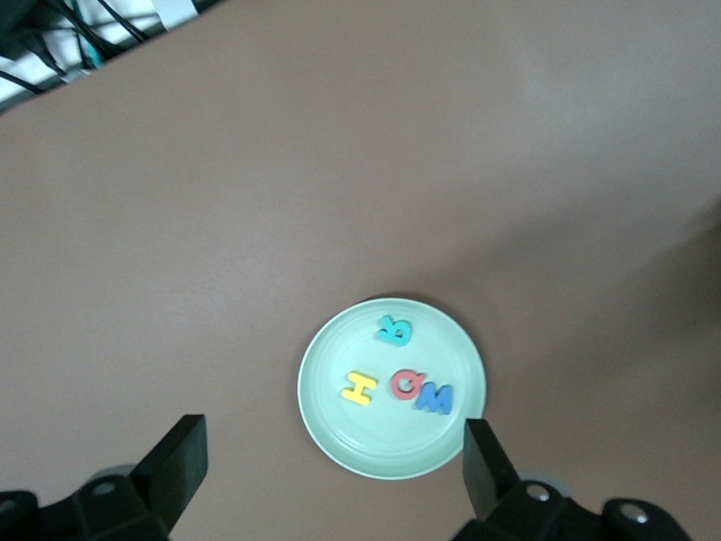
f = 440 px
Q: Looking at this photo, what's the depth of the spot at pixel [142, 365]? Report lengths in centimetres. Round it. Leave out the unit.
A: 50
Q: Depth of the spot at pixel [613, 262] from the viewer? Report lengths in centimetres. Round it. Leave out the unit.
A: 48
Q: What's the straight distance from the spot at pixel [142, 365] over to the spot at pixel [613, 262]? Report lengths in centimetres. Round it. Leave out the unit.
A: 54
